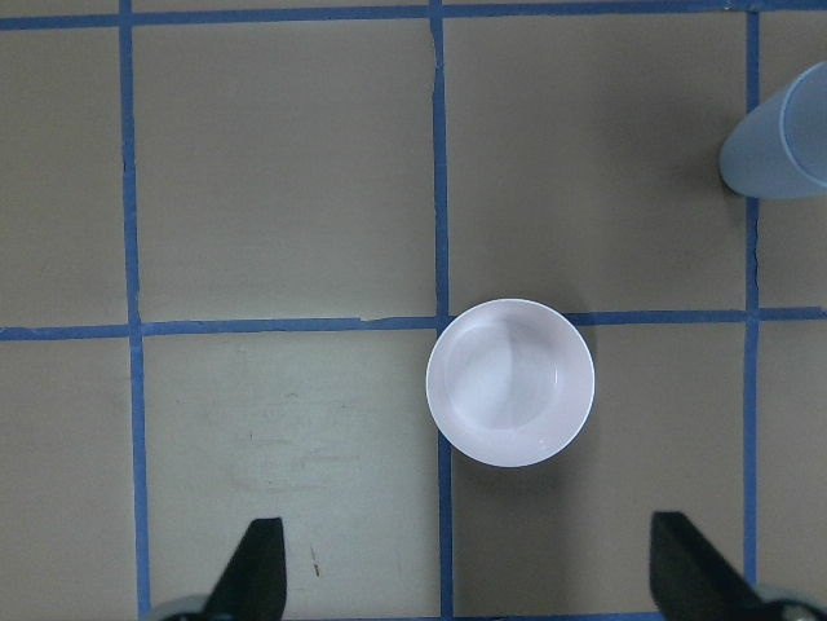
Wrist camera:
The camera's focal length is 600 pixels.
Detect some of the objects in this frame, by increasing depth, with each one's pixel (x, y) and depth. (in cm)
blue plastic cup: [779, 149]; 37.3 cm
white bowl: [509, 382]; 46.7 cm

